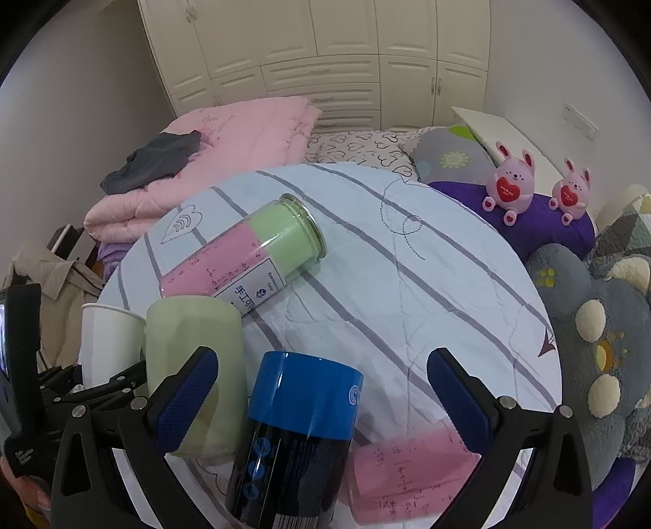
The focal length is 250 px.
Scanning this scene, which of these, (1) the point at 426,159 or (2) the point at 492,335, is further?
(1) the point at 426,159

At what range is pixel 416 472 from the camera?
0.090 meters

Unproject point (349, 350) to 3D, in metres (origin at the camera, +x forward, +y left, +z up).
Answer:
(0.188, -0.022, -0.055)

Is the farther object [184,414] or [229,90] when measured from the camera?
[229,90]

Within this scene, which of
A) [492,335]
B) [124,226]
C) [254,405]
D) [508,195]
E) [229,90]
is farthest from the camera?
[229,90]

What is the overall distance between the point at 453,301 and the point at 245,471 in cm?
20.0

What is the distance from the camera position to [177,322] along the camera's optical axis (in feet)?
0.461

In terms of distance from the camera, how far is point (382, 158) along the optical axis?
108.0 cm

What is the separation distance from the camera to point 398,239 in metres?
0.242

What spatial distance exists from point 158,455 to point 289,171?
13.84 inches

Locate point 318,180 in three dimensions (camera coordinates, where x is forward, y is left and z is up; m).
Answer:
(0.311, 0.003, 0.129)

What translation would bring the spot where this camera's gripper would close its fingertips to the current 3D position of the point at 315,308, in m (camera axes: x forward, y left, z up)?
(0.083, 0.006, 0.012)

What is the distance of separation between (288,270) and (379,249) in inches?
3.68

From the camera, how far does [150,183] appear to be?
0.708 metres

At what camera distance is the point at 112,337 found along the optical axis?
0.485 ft

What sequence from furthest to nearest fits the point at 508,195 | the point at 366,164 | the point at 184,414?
the point at 366,164 > the point at 508,195 > the point at 184,414

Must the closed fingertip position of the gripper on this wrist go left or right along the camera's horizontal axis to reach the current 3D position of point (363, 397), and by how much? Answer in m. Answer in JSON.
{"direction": "right", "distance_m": 0.030}

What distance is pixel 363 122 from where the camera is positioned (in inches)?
61.47

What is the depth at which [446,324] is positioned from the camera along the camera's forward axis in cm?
18.7

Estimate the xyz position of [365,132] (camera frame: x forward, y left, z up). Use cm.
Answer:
(125.1, -25.6, 83.8)

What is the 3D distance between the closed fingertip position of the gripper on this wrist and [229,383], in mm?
66

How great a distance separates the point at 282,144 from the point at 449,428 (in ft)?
3.141

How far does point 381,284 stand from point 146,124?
3466mm

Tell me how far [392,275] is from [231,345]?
14.7cm

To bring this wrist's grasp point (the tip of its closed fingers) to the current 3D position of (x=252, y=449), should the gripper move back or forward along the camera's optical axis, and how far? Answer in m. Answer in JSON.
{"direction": "back", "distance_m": 0.024}

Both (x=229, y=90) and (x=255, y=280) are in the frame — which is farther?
(x=229, y=90)

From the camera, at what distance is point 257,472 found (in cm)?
9.6
